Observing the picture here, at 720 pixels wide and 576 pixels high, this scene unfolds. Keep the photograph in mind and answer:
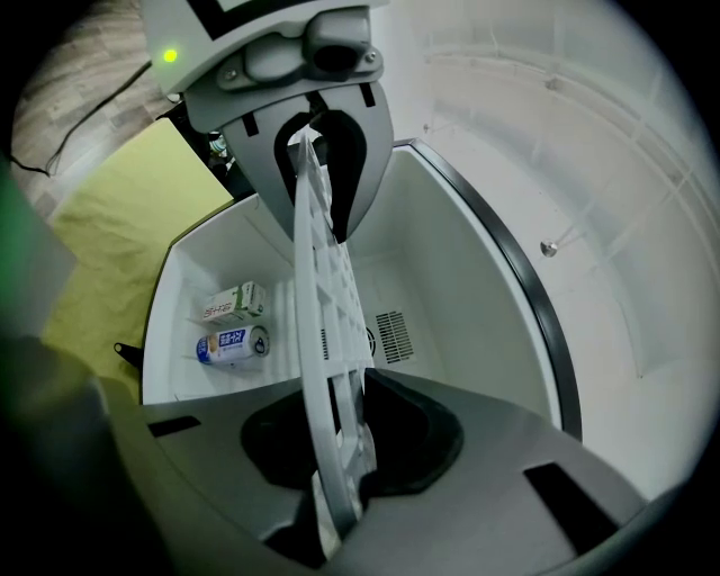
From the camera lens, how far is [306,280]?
0.076m

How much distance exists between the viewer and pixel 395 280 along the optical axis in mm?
330

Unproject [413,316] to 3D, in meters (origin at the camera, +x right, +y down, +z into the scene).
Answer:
(0.099, 0.056, 0.295)

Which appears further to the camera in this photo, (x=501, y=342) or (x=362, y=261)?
(x=362, y=261)

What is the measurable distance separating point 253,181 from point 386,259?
0.295 meters

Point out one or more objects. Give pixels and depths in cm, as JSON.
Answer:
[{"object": "can", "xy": [231, 345], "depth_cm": 20.3}]

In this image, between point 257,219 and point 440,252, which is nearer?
point 440,252

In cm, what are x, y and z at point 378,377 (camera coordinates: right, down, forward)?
(1.2, 5.5, 9.5)

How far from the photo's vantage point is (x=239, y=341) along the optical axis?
0.660ft

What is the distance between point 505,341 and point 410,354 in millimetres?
189

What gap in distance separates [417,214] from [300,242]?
0.177 m

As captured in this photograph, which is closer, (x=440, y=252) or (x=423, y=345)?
(x=440, y=252)

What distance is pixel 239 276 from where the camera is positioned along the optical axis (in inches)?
11.95

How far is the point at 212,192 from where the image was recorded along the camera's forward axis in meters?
0.368

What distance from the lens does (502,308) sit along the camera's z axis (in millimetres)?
99

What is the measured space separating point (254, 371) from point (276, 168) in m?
0.374

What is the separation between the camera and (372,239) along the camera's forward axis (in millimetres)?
314

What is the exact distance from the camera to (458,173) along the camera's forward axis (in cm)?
13.8
